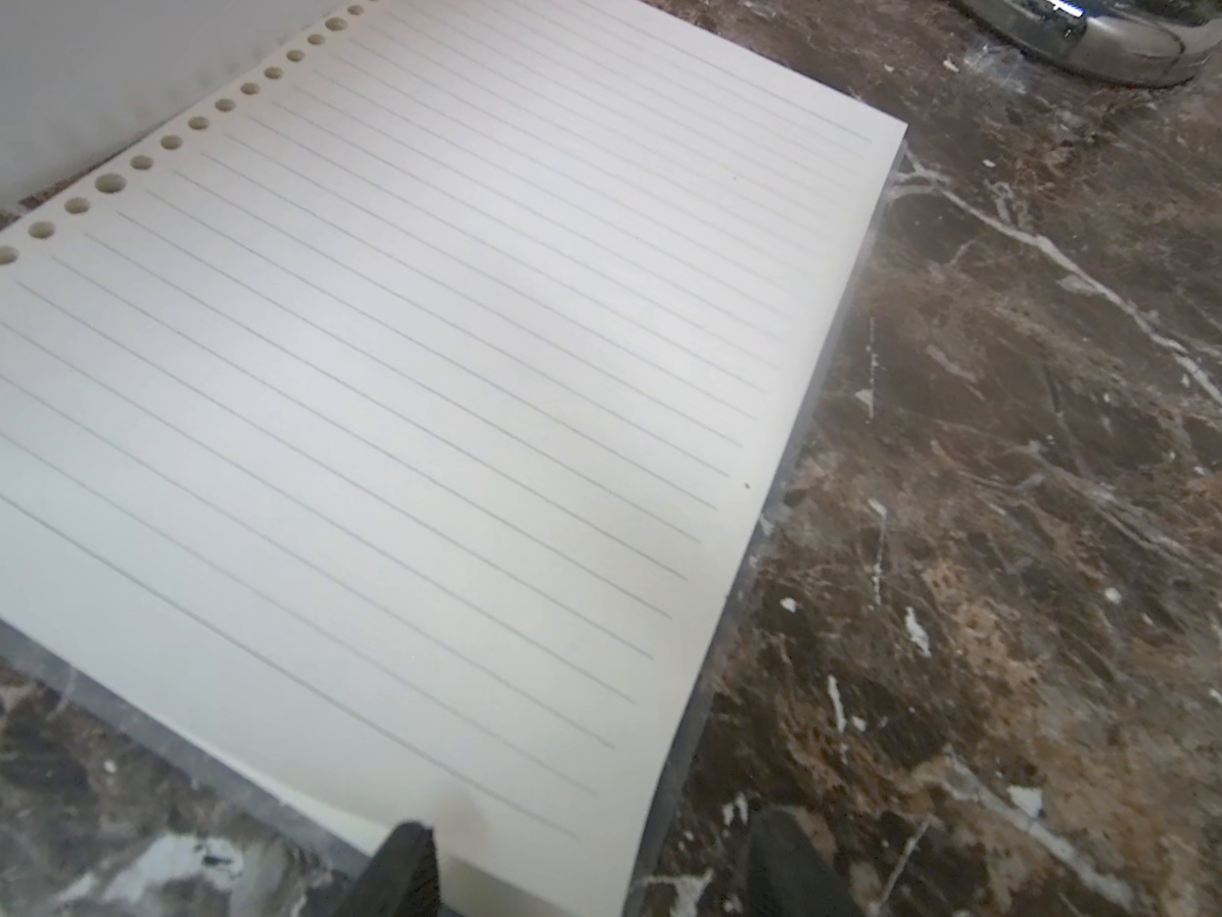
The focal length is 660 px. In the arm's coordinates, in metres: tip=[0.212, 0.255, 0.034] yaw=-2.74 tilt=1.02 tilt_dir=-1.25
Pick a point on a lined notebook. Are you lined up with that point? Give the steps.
Lined notebook: pixel (332, 427)
Spot straight below the gripper: (577, 859)
Offset right in the image: about -0.055 m
Offset up in the image: about 0.075 m
Image right, in the arm's axes = (cos(yaw), sin(yaw)) = (cos(-2.74), sin(-2.74)) = (-0.920, -0.391)
Image up, in the arm's axes = (-sin(yaw), cos(yaw)) = (0.391, -0.920)
Move = offset right * image right + offset up * image up = -0.055 * (-0.920, -0.391) + 0.075 * (0.391, -0.920) = (0.080, -0.047) m
Goal = tip + move = (0.212, 0.255) + (0.080, -0.047) = (0.292, 0.208) m
Length of the move = sqrt(0.080^2 + (-0.047)^2) = 0.093 m
Lined up (within 0.02 m)? 0.093 >= 0.02, so no
